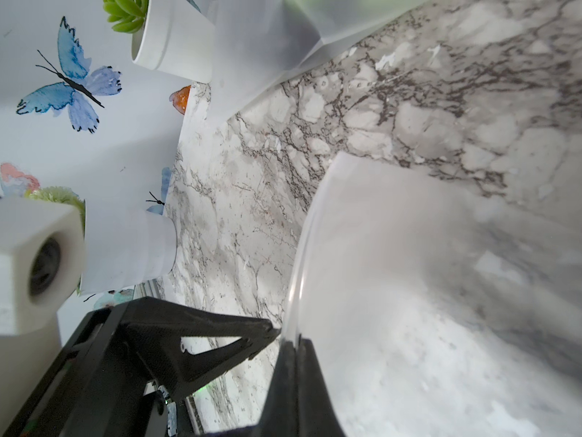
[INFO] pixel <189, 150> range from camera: 371 mm
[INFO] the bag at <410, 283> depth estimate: 132 mm
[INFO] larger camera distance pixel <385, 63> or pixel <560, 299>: Pixel <385, 63>
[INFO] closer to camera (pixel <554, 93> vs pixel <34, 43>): Pixel <554, 93>
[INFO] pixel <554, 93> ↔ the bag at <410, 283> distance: 96 mm
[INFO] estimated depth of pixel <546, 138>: 99 mm
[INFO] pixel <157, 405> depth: 132 mm
